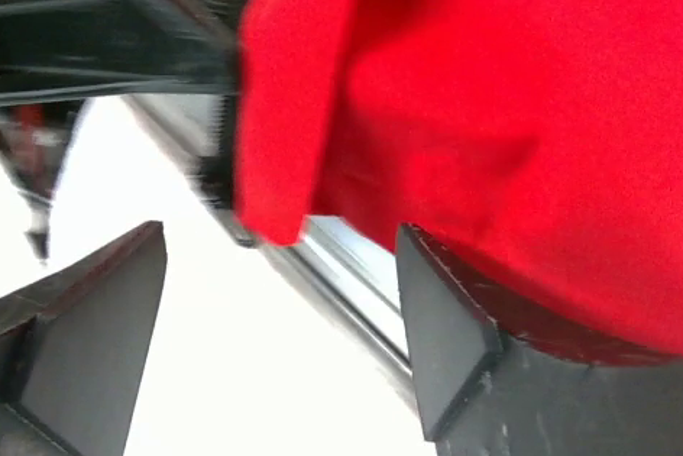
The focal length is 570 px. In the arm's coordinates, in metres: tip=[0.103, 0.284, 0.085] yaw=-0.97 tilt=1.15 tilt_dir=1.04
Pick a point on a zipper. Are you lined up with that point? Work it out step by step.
Zipper: at (216, 174)
Going straight down, the gripper lands at: (293, 236)
Offset right in the picture ≈ -0.018 m
Offset up in the picture ≈ 0.017 m
Picture right, in the arm's axes = (cos(yaw), sin(yaw)) = (cos(-0.97), sin(-0.97)) = (0.565, -0.825)
Picture up, in the arm's axes = (-sin(yaw), cos(yaw)) = (0.825, 0.565)
Move = offset right * picture right + offset up * picture up = -0.018 * (0.565, -0.825) + 0.017 * (0.825, 0.565) = (0.004, 0.024) m
Target = tip + move = (0.103, 0.284) + (0.004, 0.024) = (0.107, 0.308) m
Distance to move = sqrt(0.004^2 + 0.024^2) = 0.024 m
Lined up (within 0.02 m)? 0.024 >= 0.02, so no
